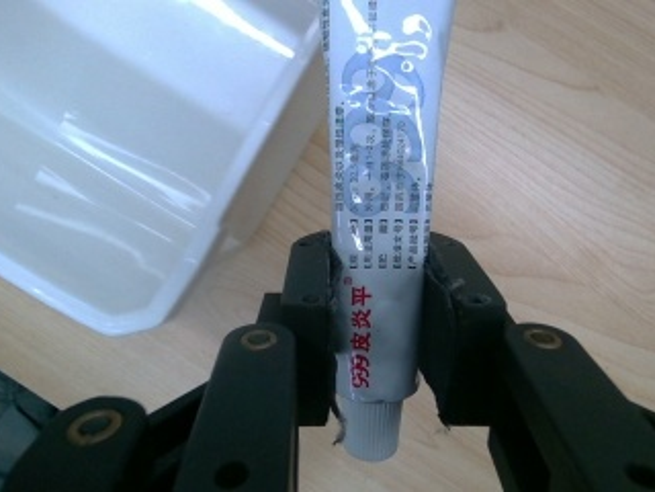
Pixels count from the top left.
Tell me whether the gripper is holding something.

Yes, the gripper is holding something between its fingers.

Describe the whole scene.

A black two-fingered gripper holds a pale tube with its ridged cap pointing toward the bottom of the photo. The tube has red and dark Chinese text and a large blue 999 printed on it. A shiny white plastic container sits to the left on a light wood-grain surface.

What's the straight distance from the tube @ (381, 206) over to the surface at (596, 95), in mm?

Approximately 225 millimetres.

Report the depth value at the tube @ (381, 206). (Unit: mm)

Roughly 87 millimetres.

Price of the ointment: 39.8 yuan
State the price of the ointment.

39.8 yuan

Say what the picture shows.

The picture shows a black gripper holding a capped tube with Chinese writing above a wood-grain surface, next to a white plastic container.

